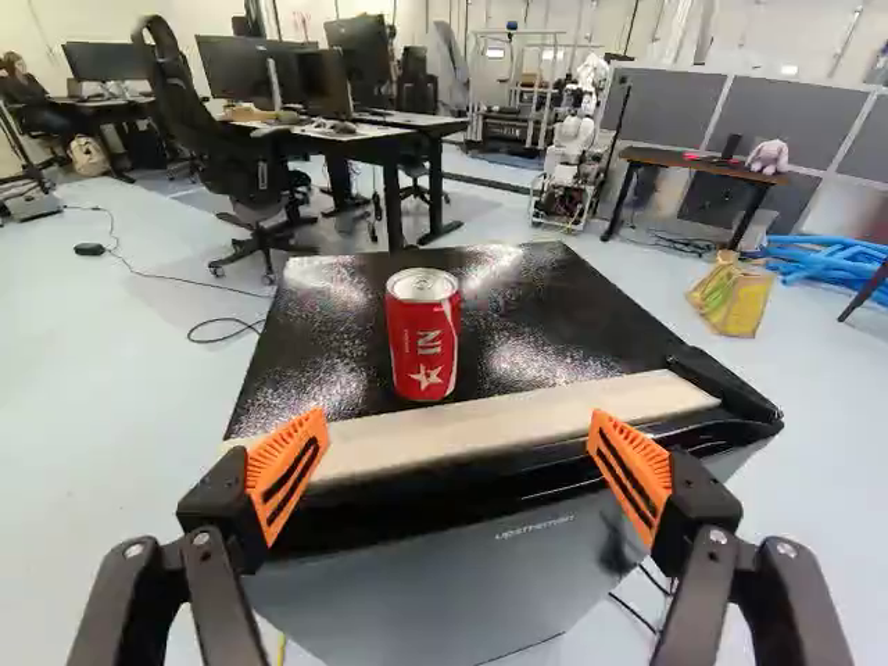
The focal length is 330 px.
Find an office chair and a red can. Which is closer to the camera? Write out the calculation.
Office chair: pixel (237, 146), depth ≈ 153.6 cm
Red can: pixel (423, 340), depth ≈ 26.0 cm
Depths: 26.0 < 153.6
Closer to the camera: red can
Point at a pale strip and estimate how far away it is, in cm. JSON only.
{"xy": [500, 426], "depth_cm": 27.7}
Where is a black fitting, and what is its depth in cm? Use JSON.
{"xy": [722, 385], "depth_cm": 30.7}
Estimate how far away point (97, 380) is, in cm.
131.4
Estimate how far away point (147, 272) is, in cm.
201.9
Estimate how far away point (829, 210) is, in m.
2.43
